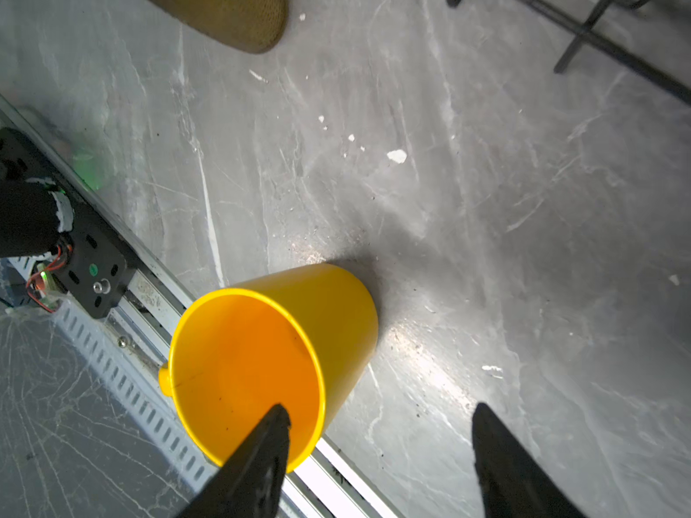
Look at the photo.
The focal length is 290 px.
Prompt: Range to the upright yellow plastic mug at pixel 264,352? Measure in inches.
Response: 7.6

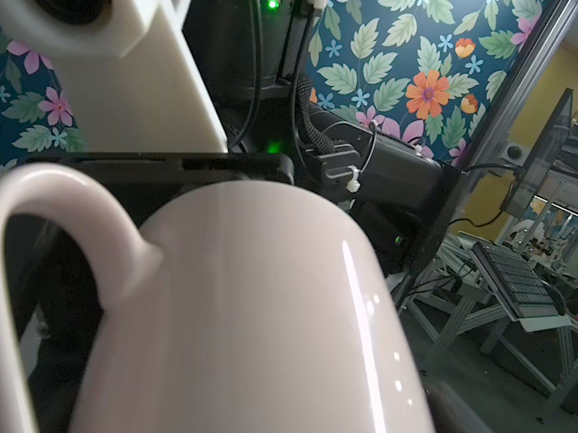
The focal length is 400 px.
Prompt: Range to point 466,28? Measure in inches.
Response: 31.3

